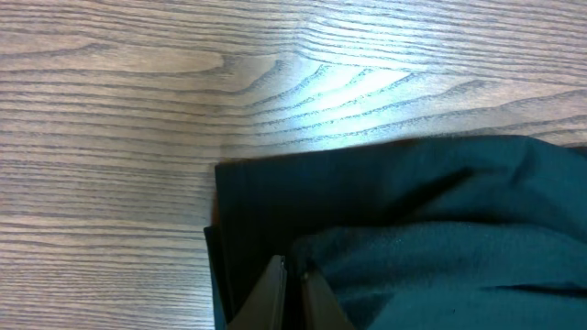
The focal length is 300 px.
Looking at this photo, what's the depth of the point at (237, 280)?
Roughly 0.219 m.
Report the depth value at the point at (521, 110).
The depth is 0.219 m.
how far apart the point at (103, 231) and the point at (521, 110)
Approximately 0.320 m.
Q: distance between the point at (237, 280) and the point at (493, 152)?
About 0.212 m.
